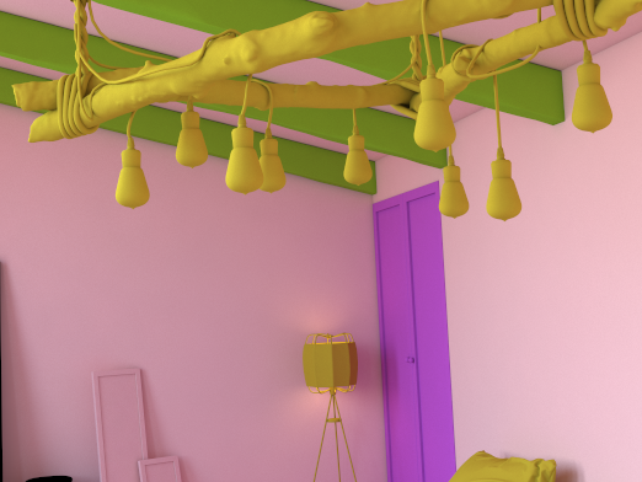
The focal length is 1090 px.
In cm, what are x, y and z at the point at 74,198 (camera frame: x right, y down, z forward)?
(-203, -35, 893)

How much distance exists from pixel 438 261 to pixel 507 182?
4.91 meters

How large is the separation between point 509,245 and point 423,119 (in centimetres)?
424

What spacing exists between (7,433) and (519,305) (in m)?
4.37

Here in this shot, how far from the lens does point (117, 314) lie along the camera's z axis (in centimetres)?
895

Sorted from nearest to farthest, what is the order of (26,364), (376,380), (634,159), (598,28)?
1. (598,28)
2. (634,159)
3. (26,364)
4. (376,380)

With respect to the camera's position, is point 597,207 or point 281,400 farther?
point 281,400

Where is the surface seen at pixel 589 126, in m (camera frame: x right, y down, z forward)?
(0.68, -0.29, 2.78)

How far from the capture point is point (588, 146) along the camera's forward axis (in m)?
5.72

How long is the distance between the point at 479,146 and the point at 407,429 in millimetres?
2767

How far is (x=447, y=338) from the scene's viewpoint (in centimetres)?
786

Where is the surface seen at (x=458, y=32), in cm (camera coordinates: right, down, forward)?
(72, -109, 570)

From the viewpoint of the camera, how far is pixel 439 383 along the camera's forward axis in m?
8.11

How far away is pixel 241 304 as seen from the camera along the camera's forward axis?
30.2ft

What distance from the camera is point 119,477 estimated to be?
8658 millimetres

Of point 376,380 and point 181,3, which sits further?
point 376,380

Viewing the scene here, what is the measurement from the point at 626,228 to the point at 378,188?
4136 millimetres

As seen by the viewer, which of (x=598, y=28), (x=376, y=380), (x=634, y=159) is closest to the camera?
(x=598, y=28)

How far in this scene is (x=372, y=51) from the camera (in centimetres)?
573

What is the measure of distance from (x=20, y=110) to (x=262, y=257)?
235cm

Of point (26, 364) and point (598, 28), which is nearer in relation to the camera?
point (598, 28)

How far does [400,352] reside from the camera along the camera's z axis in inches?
354

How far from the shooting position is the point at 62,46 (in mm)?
7146
